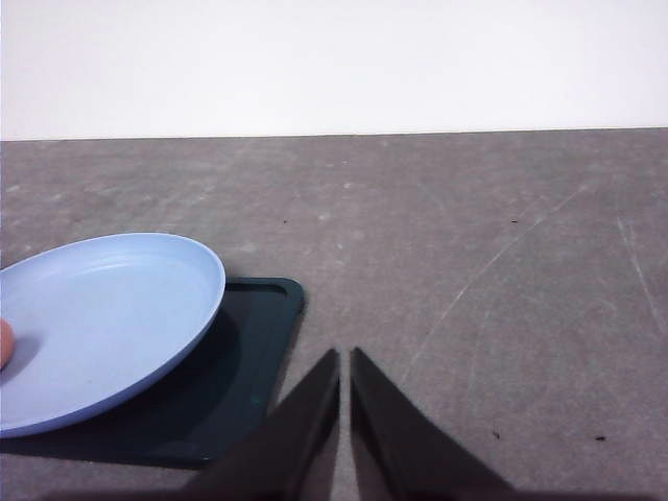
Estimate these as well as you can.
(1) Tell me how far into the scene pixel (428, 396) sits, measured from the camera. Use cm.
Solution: 27.7
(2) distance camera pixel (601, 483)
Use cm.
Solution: 22.6
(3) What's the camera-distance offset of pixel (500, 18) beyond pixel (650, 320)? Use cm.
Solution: 29.4
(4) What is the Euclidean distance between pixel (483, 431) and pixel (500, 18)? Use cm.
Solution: 55.4
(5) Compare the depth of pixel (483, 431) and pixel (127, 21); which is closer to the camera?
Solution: pixel (483, 431)
